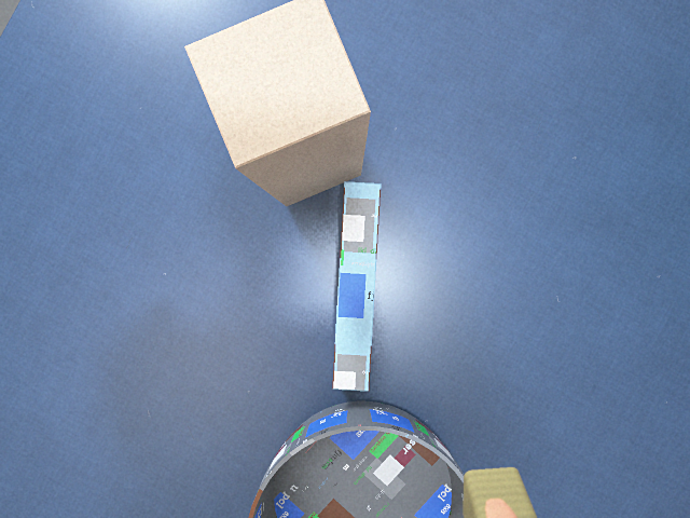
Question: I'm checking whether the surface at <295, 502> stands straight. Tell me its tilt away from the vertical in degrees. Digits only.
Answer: 90

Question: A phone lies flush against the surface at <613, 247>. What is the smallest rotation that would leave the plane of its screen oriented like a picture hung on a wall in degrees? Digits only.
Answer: 90

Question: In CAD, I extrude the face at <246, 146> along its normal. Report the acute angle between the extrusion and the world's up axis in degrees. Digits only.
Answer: 0

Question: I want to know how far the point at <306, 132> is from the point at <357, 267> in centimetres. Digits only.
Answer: 16.4

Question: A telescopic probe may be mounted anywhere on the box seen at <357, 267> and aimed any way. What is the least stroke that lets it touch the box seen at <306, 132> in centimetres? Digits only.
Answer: 0.5

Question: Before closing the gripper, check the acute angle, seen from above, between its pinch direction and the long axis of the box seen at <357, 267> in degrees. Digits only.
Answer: 82

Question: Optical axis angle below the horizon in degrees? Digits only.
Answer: 89

